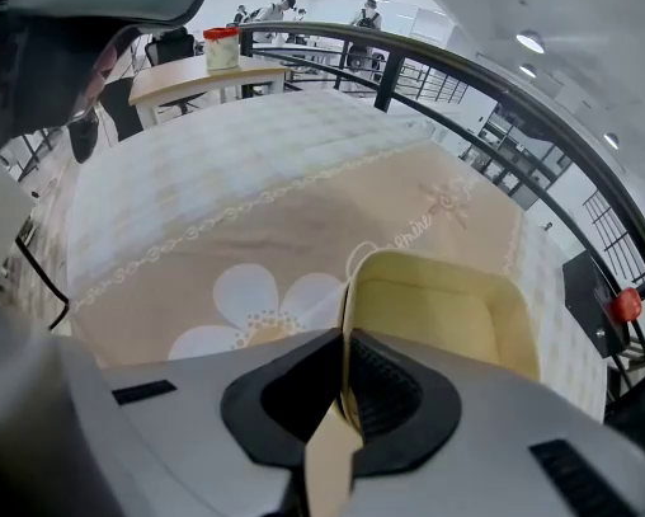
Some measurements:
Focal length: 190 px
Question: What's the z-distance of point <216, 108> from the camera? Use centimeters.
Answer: Roughly 37.5 centimeters from the viewpoint.

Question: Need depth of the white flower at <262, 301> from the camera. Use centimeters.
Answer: Its depth is about 18.0 centimeters.

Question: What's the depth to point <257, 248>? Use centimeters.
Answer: Roughly 20.6 centimeters.

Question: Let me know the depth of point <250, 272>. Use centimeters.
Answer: I'd estimate 19.2 centimeters.

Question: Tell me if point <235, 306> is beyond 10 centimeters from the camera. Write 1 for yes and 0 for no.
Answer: 1

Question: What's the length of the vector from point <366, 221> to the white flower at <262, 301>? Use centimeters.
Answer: That's roughly 15.8 centimeters.

